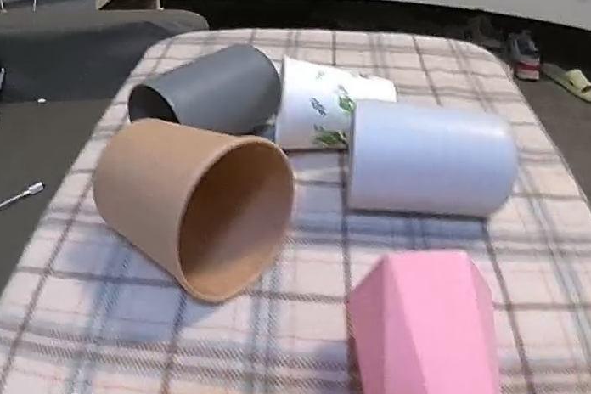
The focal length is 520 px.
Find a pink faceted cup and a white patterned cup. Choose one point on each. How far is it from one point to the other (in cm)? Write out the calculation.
Pink faceted cup: at (425, 370), depth ≈ 19.5 cm
White patterned cup: at (324, 99), depth ≈ 34.8 cm
Gap in the image plane ≈ 15.6 cm
Depth gap = 34.8 − 19.5 = 15.3 cm
Straight-line distance = √(gap in the image plane² + depth gap²) = √(15.6² + 15.3²) = 21.9 cm
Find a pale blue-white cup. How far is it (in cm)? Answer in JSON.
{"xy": [429, 165], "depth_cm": 30.0}
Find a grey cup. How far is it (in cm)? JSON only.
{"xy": [210, 87], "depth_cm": 34.6}
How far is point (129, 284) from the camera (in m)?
0.292
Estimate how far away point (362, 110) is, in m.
0.301
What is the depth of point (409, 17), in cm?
175.6
